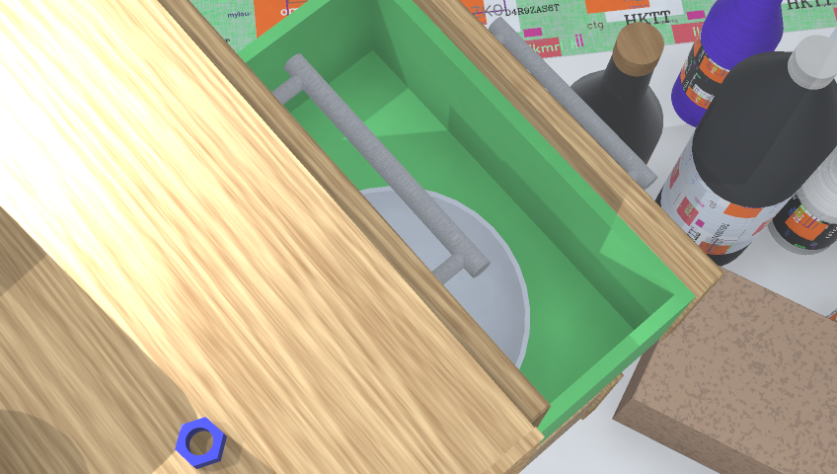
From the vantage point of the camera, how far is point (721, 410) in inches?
34.50

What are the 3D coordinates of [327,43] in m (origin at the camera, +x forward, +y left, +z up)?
(0.721, 0.056, 0.118)

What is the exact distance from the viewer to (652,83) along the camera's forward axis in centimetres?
106.6

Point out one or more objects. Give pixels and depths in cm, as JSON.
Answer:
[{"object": "bottle", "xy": [754, 146], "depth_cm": 78.7}]

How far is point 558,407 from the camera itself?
1.987 feet

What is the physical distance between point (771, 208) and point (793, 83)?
0.151m

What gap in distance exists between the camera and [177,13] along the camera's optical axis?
504mm

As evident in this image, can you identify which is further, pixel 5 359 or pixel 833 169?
pixel 833 169

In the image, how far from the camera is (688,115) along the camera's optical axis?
1.041 metres

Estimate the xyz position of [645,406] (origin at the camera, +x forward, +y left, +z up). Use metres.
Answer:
(0.883, -0.170, -0.127)

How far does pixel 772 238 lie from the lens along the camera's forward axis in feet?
3.349

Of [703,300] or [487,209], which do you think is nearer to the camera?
[487,209]

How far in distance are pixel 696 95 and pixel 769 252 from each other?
0.150m

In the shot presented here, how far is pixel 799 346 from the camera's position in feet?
2.926

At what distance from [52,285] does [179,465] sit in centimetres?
8.8

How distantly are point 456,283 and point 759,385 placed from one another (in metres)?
0.296

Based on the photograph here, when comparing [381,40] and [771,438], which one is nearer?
[381,40]

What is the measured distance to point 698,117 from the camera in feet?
3.392
